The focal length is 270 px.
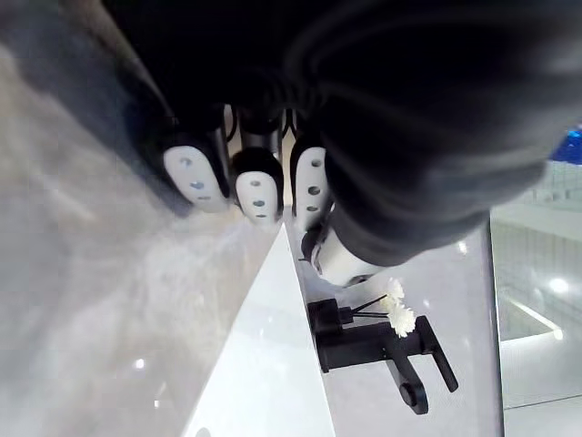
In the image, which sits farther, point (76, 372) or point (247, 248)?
point (247, 248)

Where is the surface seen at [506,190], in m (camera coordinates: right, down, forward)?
(0.050, -0.009, 0.066)

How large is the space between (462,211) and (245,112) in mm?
69

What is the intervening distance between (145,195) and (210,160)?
25 millimetres

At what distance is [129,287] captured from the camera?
0.329 feet

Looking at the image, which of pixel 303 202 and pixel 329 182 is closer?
pixel 329 182

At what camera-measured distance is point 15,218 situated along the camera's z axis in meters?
0.063

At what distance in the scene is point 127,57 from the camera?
0.084 m

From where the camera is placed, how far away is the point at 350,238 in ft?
0.299

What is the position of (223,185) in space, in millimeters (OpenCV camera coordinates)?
(-29, -17, 110)

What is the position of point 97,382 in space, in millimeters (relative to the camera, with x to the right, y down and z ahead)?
(-62, 48, 87)

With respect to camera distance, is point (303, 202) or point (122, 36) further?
point (303, 202)

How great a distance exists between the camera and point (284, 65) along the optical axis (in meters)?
0.062

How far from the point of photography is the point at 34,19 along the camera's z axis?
6.2 cm

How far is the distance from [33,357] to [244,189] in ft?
0.253

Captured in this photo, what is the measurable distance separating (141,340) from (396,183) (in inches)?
4.18

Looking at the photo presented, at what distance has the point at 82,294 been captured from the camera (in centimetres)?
8.4

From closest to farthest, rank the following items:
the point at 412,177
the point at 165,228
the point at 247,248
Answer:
the point at 412,177, the point at 165,228, the point at 247,248

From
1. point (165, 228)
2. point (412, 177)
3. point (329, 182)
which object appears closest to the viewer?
point (412, 177)

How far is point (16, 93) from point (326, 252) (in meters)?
0.100

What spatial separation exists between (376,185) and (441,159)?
16 millimetres

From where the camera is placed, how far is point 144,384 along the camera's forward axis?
103 millimetres

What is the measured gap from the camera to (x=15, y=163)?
0.060 m
